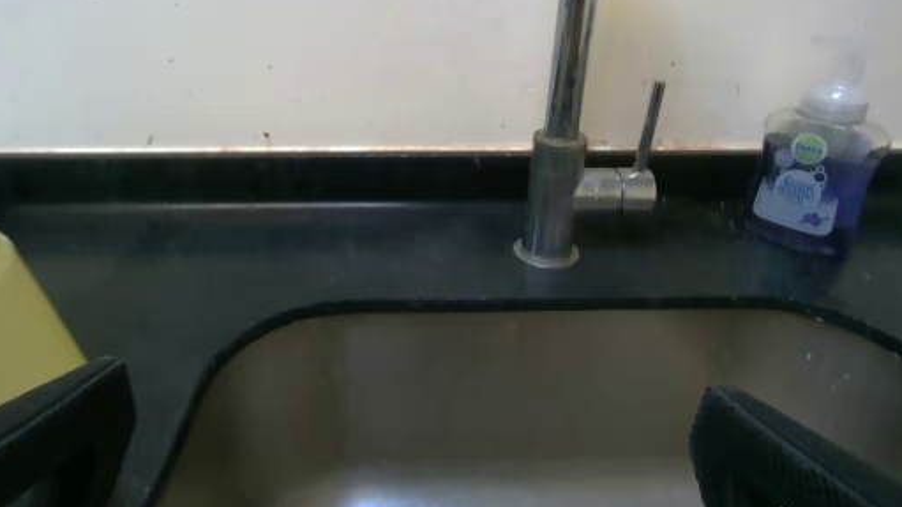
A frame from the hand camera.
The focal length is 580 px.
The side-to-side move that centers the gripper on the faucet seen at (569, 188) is 10.3cm to the right.
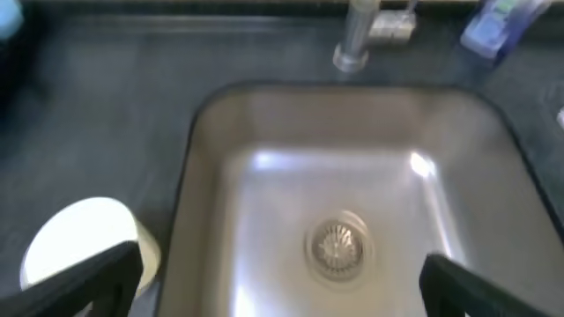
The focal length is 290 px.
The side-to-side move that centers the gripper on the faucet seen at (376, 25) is 12.0cm to the right.
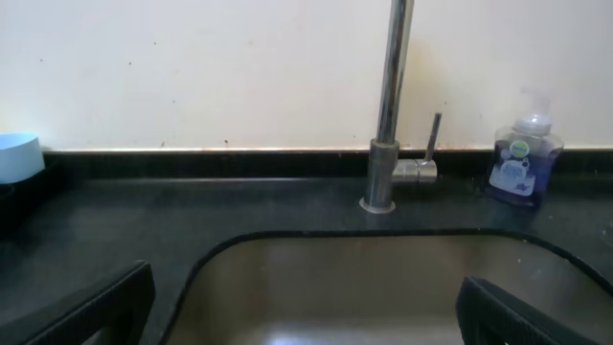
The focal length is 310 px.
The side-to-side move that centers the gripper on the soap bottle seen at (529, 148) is 29.5cm to the right.
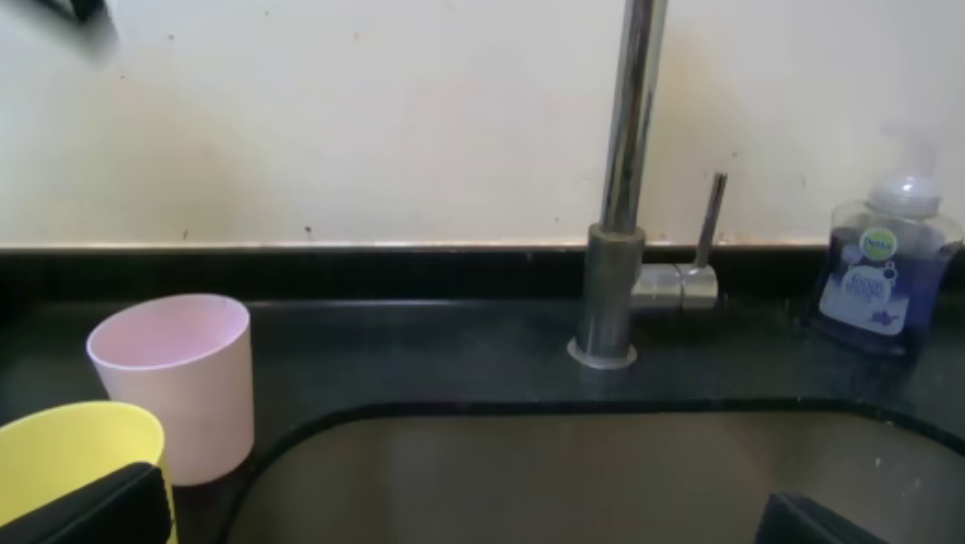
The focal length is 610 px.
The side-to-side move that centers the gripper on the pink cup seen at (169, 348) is 16.2cm to the left.
